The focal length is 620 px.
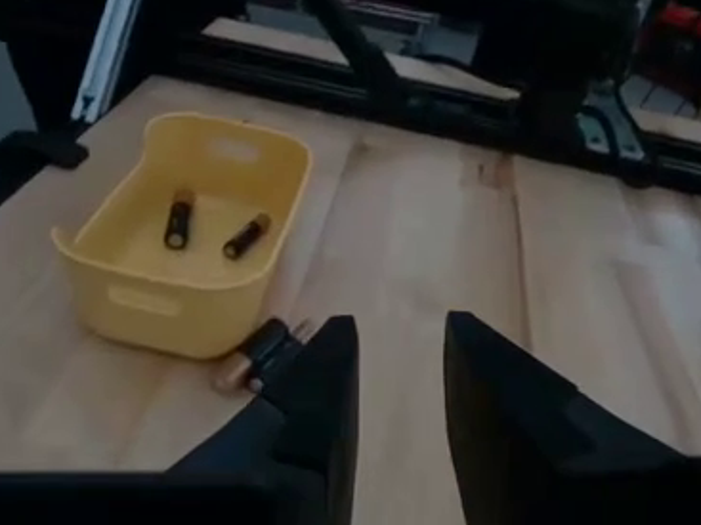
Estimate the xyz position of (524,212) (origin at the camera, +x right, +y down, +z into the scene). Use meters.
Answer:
(0.131, -0.038, 0.475)

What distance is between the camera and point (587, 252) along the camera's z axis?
0.45 meters

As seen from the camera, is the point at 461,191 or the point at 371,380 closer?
the point at 371,380

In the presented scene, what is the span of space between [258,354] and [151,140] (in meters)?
0.15

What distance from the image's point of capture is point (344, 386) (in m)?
0.08

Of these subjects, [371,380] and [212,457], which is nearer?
[212,457]

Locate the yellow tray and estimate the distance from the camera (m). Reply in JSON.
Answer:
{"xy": [149, 279], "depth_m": 0.267}

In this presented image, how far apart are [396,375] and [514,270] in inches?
5.26

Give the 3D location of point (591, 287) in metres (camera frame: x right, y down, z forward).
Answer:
(0.157, 0.016, 0.414)

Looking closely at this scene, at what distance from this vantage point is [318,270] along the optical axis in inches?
14.96

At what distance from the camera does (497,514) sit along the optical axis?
0.08m

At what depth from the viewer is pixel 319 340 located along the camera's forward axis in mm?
94

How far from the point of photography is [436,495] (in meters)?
0.28

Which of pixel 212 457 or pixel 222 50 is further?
pixel 222 50

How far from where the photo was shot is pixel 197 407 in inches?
11.35

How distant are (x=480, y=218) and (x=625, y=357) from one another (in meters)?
0.14

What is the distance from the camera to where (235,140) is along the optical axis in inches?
15.13

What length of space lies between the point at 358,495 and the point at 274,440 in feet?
0.72
